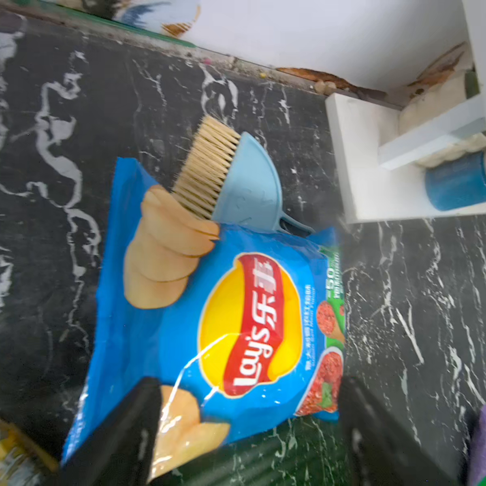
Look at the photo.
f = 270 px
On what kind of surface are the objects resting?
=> A dark, marble-patterned surface
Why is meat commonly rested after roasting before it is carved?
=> Resting allows the juices to redistribute, so that less liquid is lost when the meat is carved.
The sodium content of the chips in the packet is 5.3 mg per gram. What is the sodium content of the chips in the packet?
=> The sodium content of the chips is 5.3 mg per gram.
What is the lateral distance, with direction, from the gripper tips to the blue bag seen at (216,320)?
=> 1.8 centimeters left.
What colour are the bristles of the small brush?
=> The bristles of the small brush are beige.
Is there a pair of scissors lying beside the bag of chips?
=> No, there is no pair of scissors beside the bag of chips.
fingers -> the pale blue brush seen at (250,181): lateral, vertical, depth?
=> 0.1 centimeters left / 1.6 centimeters up / 19.2 centimeters forward.
